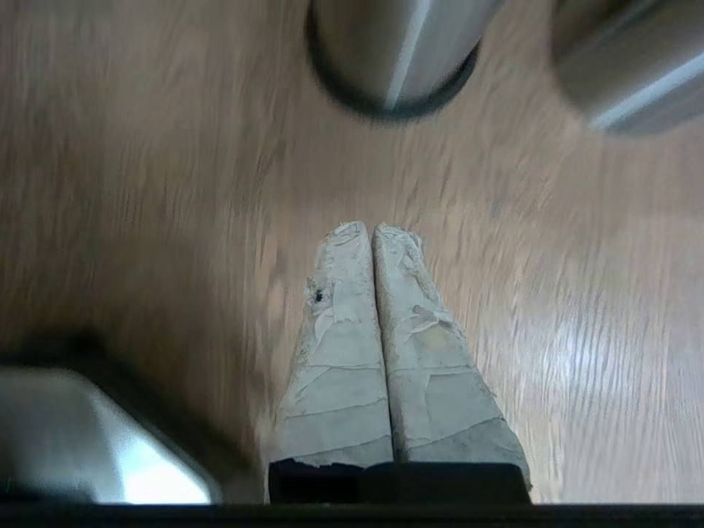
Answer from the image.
* **nearer the camera, the sleeve at column 657, row 59 or the surface at column 243, row 365:** The sleeve at column 657, row 59.
* **nearer the camera, the surface at column 296, row 306 or the bin at column 393, row 45:** The bin at column 393, row 45.
* **Euclidean the surface at column 456, row 123–the sleeve at column 657, row 59:** 22.7 cm.
* **the surface at column 308, row 232 depth value:** 63.6 cm.
* **measured distance the bin at column 393, row 45 to the surface at column 243, row 365:** 43.6 cm.
* **sensor-to-surface at column 456, row 123 distance:** 64.4 cm.
* **the surface at column 125, row 70 depth value:** 62.4 cm.
* **distance camera to the surface at column 664, row 469:** 66.1 cm.
